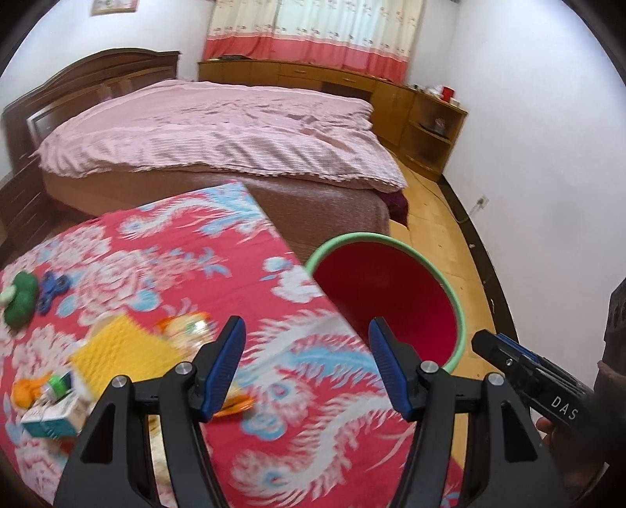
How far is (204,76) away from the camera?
2.26 m

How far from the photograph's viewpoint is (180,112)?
1005 millimetres

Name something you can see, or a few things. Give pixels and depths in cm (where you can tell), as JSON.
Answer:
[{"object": "blue spinner", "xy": [51, 291]}, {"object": "pink cover", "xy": [219, 129], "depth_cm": 72.2}, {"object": "red floral cloth", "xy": [176, 257], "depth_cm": 26.1}, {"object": "orange snack wrapper", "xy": [183, 326], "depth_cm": 18.3}, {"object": "green toy", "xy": [19, 299]}]

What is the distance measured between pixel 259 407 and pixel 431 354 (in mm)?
278

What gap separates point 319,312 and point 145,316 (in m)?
0.18

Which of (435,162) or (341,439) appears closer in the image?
(341,439)

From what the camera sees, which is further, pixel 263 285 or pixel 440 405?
pixel 263 285

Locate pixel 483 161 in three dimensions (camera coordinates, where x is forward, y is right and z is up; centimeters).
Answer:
(129.7, 125.3, 70.1)

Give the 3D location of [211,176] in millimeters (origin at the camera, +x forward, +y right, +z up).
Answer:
(630, -288, 238)

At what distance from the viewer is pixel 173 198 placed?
344mm

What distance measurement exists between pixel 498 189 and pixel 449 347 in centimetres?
142.5

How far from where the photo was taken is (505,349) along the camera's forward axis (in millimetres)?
113

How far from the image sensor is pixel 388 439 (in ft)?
0.51

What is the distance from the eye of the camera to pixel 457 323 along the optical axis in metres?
0.29

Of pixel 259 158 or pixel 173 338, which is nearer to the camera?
pixel 173 338

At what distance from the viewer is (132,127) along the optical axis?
749mm

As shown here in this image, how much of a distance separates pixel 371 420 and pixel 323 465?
0.189 feet

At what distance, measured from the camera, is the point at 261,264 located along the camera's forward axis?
0.28 m
